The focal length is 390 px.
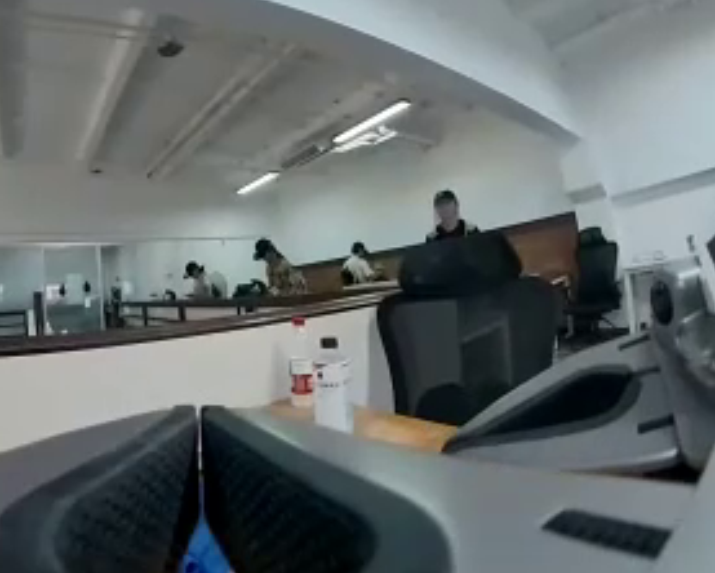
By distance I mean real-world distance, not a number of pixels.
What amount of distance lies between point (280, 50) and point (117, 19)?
1644mm

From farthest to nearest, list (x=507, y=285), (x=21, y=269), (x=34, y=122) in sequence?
(x=21, y=269)
(x=34, y=122)
(x=507, y=285)

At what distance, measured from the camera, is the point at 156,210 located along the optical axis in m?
5.321

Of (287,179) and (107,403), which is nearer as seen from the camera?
(107,403)

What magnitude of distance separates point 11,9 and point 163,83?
6.649ft

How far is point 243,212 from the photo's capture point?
18.761 feet

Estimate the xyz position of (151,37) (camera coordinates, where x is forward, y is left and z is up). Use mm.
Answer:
(2553, 1598, 2137)

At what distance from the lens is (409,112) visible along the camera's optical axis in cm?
514.7

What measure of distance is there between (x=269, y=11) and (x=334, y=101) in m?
3.916

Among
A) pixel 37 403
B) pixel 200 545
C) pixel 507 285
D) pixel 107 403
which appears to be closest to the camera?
pixel 200 545

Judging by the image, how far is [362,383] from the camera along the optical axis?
4.362 ft

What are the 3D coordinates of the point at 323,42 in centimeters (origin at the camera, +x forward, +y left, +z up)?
(154.5, 7.8, 105.5)

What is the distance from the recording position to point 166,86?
3.677m

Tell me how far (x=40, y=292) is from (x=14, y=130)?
93.27 inches

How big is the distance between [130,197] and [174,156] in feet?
3.510

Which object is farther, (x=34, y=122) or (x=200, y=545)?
(x=34, y=122)

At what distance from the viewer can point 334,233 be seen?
5.916 metres

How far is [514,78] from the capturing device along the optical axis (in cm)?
290.2

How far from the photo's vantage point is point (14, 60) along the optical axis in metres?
2.363

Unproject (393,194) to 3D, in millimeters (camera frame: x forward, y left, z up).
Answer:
(5862, -560, 1312)

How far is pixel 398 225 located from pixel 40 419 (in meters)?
5.492

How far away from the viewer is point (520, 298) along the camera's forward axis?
1.148m

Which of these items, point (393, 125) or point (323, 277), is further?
point (323, 277)
